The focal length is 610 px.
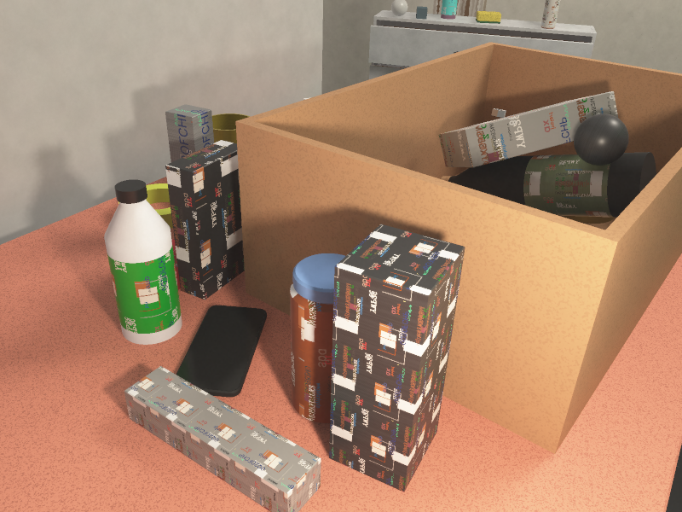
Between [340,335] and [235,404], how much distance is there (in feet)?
0.603

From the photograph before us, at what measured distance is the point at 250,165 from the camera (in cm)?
66.5

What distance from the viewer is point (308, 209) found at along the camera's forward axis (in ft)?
2.081

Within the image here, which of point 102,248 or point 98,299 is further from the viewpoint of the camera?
point 102,248

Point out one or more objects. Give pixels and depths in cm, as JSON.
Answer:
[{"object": "bottle", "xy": [563, 183], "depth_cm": 84.3}, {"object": "box", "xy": [206, 218], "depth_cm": 70.5}]

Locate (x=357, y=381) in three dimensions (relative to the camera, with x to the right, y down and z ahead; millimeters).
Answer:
(13, 99, 481)

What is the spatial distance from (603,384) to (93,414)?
1.680 ft

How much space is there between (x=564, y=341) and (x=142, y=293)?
41.5cm

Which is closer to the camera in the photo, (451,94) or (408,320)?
(408,320)

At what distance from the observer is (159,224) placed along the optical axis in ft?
2.058

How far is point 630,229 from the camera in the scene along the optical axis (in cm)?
46.7

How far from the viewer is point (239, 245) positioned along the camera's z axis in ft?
2.561

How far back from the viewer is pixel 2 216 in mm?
904

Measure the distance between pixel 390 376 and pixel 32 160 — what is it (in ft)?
2.349

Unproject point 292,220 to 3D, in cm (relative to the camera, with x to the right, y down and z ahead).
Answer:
(-5.2, -3.8, 65.6)

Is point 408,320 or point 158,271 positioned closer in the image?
point 408,320

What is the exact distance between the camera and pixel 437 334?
0.467 meters

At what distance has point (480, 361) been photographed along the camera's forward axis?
1.861ft
